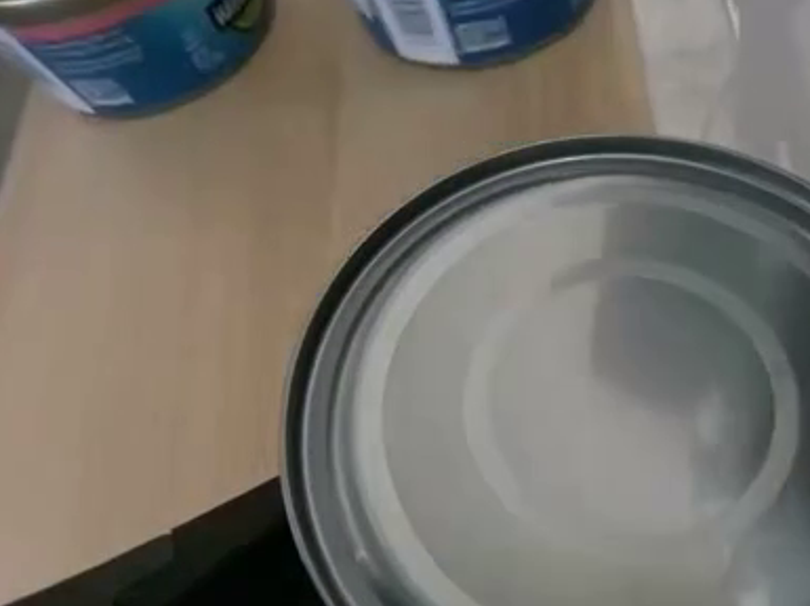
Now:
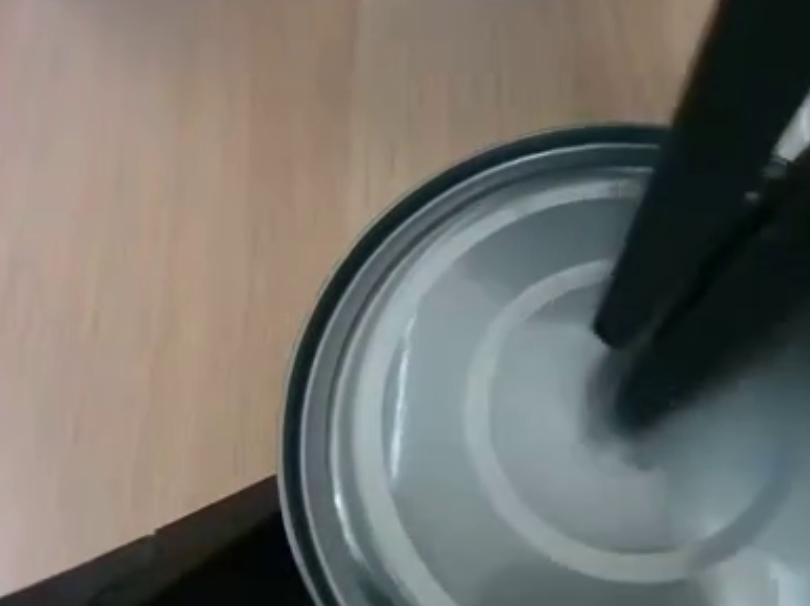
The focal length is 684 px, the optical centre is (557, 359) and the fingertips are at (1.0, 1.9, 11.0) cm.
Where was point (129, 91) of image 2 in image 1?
[154, 216]
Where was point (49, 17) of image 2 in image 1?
[85, 158]
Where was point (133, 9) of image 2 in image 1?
[157, 148]
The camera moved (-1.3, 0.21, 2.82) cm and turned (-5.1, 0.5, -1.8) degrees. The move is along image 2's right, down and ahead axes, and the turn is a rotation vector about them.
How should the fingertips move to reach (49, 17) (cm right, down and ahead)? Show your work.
Same point in image 1: (85, 158)
Lens distortion: small
Without the rotation = (85, 158) rotated by (5.1, -0.5, 1.8) degrees = (69, 73)
Disparity in y = 73 - 17 = 56 px
Pixels from centre = 73 - 359 = -286 px
Depth = (focal length × move down - pixels from centre × move ahead) / disparity = (684 × 0.21 - (-286) × 2.82) / 56 = (143.64 - (-806.52)) / 56 = 950.16 / 56 = 17.0 cm
Right of the camera ≈ -12.8 cm
Down from the camera ≈ -8.6 cm
From the fingertips = (right, down, depth) - fingertips = (-12.8, -8.6, 17.0) - (1.0, 1.9, 11.0) = (-13.8, -10.5, 6.0) cm
Between the fingers? no
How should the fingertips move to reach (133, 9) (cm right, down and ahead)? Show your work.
Same point in image 1: (157, 148)
Lens distortion: small
Without the rotation = (157, 148) rotated by (5.1, -0.5, 1.8) degrees = (143, 65)
Disparity in y = 65 - 9 = 56 px
Pixels from centre = 65 - 359 = -294 px
Depth = (focal length × move down - pixels from centre × move ahead) / disparity = (684 × 0.21 - (-294) × 2.82) / 56 = (143.64 - (-829.08)) / 56 = 972.72 / 56 = 17.4 cm
Right of the camera = (x - centre x) × depth / focal length = (133 - 557) × 17.4 / 684 = -10.8 cm
Down from the camera = (y - centre y) × depth / focal length = (9 - 359) × 17.4 / 684 = -8.9 cm
From the fingertips = (right, down, depth) - fingertips = (-10.8, -8.9, 17.4) - (1.0, 1.9, 11.0) = (-11.8, -10.8, 6.4) cm
Between the fingers? no
